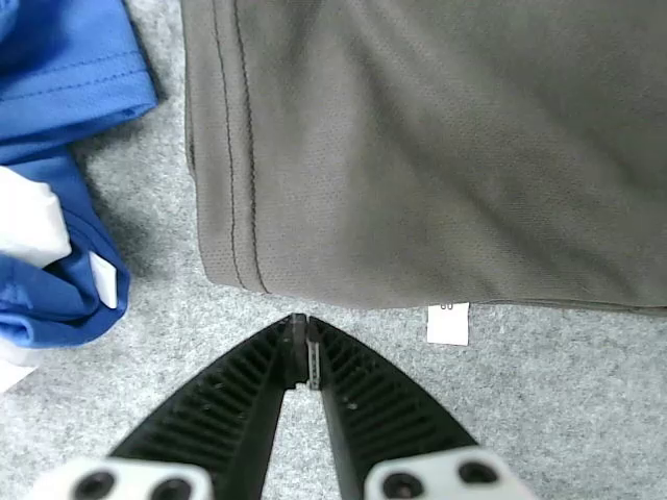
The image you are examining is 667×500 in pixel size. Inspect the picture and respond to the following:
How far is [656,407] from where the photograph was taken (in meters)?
0.193

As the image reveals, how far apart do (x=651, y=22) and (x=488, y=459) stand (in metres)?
0.148

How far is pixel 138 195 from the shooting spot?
16.8 centimetres

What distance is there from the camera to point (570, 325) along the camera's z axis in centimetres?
18.2

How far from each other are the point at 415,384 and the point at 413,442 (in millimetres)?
17

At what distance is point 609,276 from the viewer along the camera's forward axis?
0.175 meters

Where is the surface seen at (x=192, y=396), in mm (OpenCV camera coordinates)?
(-26, 31, 97)

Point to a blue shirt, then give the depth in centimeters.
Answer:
(63, 84), 14.5 centimeters

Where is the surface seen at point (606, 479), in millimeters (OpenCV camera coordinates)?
(123, 102, 205)

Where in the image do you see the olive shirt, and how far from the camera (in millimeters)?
(438,156), 162 millimeters

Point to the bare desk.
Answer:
(584, 418)

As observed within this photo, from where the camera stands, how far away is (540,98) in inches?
6.11

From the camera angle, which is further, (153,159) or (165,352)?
(165,352)

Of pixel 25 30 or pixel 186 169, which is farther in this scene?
pixel 186 169

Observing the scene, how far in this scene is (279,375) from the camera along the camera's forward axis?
0.115 meters

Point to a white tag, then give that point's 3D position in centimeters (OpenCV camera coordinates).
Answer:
(448, 324), at (4.9, 3.1, 18.3)

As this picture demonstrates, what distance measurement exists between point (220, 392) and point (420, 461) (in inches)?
1.71

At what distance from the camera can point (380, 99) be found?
0.156m

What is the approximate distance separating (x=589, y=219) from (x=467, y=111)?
0.059m

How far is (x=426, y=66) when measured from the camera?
153 millimetres
